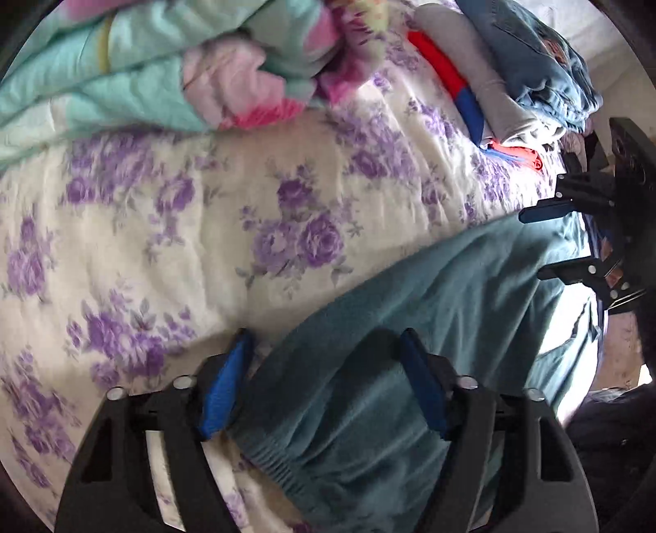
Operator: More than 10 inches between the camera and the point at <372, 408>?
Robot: No.
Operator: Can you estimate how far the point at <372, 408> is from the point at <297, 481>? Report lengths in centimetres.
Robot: About 5.3 centimetres.
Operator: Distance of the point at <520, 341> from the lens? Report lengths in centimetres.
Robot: About 17.3 centimetres.
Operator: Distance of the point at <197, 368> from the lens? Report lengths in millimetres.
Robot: About 93 millimetres.
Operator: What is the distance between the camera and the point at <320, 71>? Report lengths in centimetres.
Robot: About 10.0 centimetres.
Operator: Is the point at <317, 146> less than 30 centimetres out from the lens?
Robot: Yes.
